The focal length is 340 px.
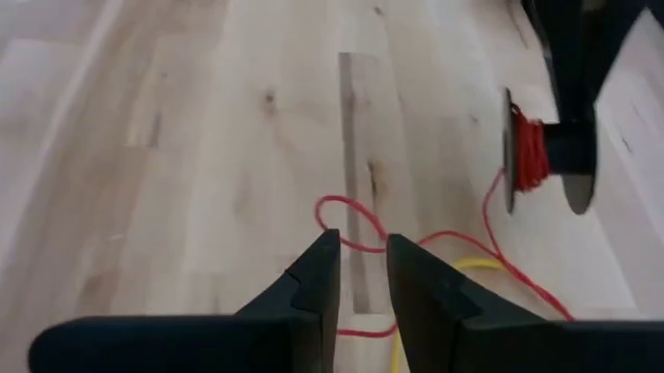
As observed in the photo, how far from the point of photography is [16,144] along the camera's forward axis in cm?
19.1

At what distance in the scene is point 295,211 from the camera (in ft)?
0.649

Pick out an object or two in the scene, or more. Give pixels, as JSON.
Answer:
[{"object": "loose red cord", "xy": [353, 224]}]

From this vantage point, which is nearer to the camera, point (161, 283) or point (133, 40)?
point (161, 283)

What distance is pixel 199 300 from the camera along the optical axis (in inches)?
6.60

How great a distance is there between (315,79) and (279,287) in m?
0.208

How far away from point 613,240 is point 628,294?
0.116 ft

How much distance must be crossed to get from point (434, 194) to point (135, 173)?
183 millimetres

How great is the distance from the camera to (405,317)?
86 mm

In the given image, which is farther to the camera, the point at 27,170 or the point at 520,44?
the point at 520,44

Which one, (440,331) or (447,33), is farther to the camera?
(447,33)

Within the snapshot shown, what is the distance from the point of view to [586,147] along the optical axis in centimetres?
15.8

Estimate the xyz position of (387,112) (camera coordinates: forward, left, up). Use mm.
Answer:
(245, -39, 56)

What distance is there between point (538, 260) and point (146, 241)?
0.229 m

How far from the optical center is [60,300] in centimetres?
15.8

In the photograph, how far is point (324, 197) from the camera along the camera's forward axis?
205 mm

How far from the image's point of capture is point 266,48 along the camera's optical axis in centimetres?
25.7

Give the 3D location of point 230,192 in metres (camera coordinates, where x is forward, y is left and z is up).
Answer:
(0.198, 0.060, -0.002)
